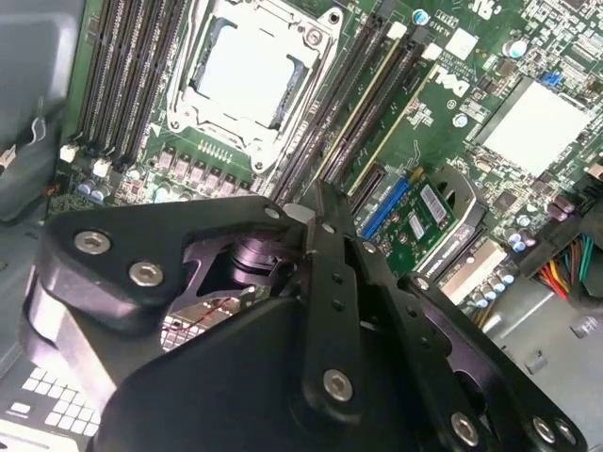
1. What's the difference between how far the surface at <250, 16> is and how far the surface at <327, 395> is from the camera? Measure in cm. Don't use digits.
thirteen centimetres
2. Is it the case that the surface at <421, 105> is closer to the camera than the surface at <513, 387>? Write 1 for yes and 0 for no.
0
3. At what distance from the camera does the surface at <187, 24> appear? Measure in cm. Don't use digits.
nineteen centimetres
4. Are the camera and the surface at <301, 111> separated by more than 10 centimetres? Write 1 for yes and 0 for no.
1
5. Estimate the camera's range to the surface at <516, 128>. Measure in cm. Don't use digits.
twenty-one centimetres
6. So how far is the surface at <516, 128> from the surface at <187, 24>? Measure in cm. Don't use digits.
nineteen centimetres
